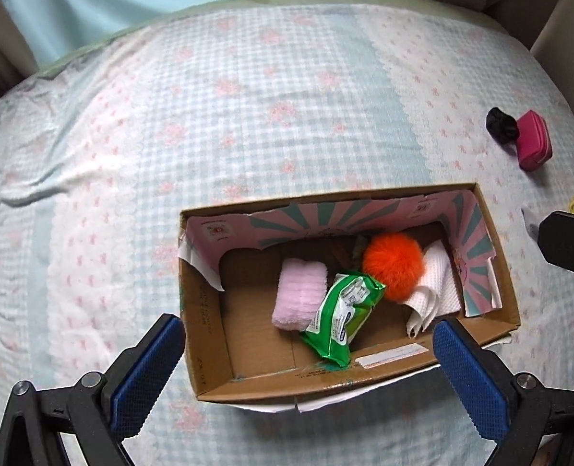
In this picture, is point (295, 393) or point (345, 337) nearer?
point (295, 393)

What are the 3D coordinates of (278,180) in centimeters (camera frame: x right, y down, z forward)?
(-1.2, -7.0, 39.1)

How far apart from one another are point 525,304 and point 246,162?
456 millimetres

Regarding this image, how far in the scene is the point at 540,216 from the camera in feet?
1.180

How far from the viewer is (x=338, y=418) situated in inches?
11.34

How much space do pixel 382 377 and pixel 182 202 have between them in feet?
1.054

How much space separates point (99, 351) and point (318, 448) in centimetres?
30.9

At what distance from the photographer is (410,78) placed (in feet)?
1.474

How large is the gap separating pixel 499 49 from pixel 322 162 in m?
0.618

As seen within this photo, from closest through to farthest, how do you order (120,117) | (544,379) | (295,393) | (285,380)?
(295,393)
(285,380)
(544,379)
(120,117)

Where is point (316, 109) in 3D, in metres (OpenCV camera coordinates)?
(0.043, -0.192, 0.428)

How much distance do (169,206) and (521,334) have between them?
53.0cm

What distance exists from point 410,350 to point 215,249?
0.234 meters

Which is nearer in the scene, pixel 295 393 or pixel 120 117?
pixel 295 393

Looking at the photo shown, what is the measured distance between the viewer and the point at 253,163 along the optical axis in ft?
1.314

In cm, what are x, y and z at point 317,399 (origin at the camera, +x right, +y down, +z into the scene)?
(2.4, 13.9, 21.7)

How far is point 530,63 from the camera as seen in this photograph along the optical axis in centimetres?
48.2

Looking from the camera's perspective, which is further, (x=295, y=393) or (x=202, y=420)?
(x=202, y=420)

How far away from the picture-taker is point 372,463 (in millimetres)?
263

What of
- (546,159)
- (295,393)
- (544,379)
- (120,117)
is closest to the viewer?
(295,393)

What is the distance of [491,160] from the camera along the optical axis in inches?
15.60

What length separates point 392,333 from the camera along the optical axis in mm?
317

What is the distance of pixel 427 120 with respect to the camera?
42.2cm
